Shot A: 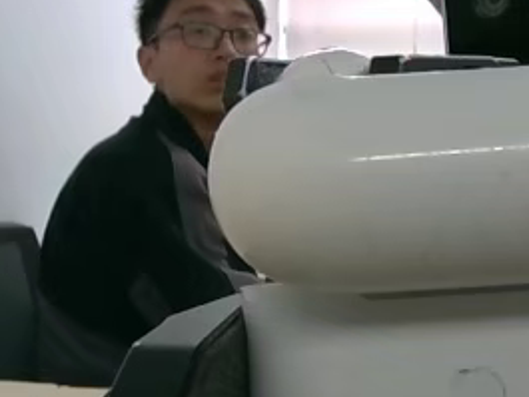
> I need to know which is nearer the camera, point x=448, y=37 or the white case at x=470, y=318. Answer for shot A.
The white case at x=470, y=318
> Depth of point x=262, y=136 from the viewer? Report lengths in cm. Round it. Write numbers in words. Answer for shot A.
Eight centimetres
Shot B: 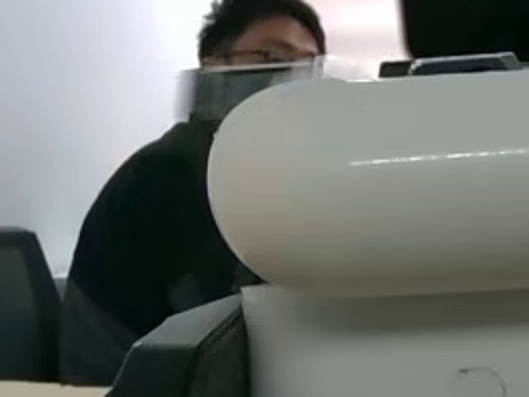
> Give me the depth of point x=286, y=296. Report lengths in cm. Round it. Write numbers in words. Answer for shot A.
Nine centimetres
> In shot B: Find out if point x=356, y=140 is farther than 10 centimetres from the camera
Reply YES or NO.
NO
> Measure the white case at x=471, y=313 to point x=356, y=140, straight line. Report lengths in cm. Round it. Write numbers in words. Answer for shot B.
Two centimetres
